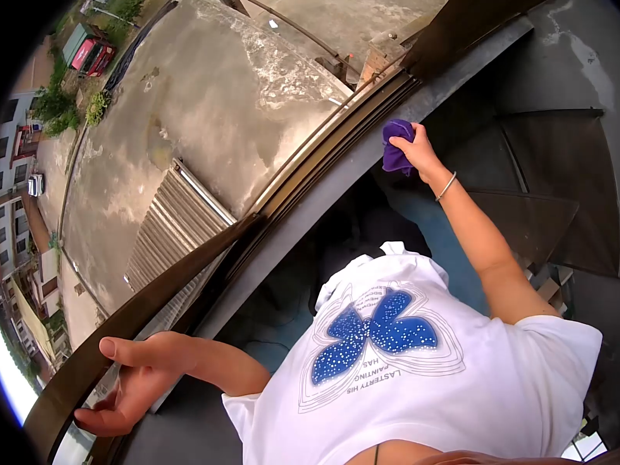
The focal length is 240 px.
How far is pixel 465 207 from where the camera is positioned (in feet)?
1.08

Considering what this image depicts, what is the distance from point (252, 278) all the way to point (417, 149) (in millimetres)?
559

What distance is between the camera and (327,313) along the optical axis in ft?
1.09

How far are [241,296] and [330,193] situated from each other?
1.372 ft

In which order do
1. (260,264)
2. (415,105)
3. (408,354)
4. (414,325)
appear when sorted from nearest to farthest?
(408,354)
(414,325)
(415,105)
(260,264)

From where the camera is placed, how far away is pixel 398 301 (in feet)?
0.88

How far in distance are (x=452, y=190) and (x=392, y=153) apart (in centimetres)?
14.8

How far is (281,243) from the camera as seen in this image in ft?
2.16

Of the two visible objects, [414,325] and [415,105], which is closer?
[414,325]

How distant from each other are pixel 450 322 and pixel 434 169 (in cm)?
27.5

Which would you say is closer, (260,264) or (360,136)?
(360,136)

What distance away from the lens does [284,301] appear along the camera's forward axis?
138.7 cm

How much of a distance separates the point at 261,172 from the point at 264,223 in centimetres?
418.6

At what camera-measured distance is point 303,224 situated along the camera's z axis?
0.64 meters

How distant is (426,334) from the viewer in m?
0.20

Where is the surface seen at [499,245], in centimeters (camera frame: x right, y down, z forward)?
(29.1, 1.5, 28.4)

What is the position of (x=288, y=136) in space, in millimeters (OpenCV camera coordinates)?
(-463, -1863, 4398)

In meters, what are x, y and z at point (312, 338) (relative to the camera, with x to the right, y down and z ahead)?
(0.001, 0.139, 0.293)

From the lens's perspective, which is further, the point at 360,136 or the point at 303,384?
the point at 360,136

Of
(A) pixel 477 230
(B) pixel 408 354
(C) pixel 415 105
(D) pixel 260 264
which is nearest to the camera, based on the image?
(B) pixel 408 354

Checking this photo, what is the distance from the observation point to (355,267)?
1.431 ft

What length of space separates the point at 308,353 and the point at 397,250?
0.28 metres

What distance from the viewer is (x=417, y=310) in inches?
9.14
